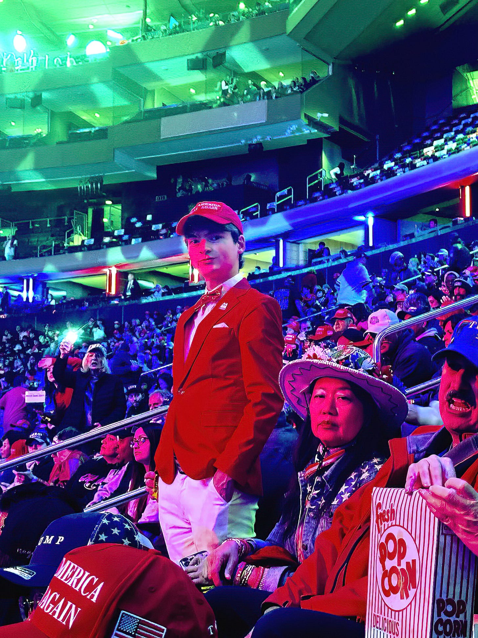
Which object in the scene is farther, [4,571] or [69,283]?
[69,283]

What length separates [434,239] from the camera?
12359 millimetres

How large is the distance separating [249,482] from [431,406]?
3.31 ft

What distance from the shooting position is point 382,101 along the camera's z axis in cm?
2117

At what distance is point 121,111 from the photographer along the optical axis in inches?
952

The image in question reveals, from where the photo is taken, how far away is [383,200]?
1662cm

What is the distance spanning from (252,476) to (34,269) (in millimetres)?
22016

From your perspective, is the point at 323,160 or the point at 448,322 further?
the point at 323,160

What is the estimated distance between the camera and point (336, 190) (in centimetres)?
1744

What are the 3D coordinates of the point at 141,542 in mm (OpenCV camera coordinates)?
(-216, 495, 1578)

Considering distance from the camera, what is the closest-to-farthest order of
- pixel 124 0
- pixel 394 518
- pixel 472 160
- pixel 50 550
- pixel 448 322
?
pixel 394 518 → pixel 50 550 → pixel 448 322 → pixel 472 160 → pixel 124 0

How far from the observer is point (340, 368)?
6.66 feet

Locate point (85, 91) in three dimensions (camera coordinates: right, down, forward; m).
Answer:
(-5.21, -7.71, 24.09)

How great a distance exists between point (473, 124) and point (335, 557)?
51.5 feet

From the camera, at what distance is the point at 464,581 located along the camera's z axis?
1.09 metres

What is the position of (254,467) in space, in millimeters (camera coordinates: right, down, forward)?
(49, 456, 2176)

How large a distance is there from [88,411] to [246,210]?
15490 millimetres

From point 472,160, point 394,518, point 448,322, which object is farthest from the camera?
point 472,160

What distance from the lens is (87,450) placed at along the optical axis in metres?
5.15

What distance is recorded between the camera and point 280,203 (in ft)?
63.2

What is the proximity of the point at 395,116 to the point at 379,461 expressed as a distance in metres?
20.9

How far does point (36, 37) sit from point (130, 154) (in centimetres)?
661

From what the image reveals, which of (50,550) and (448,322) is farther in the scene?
(448,322)
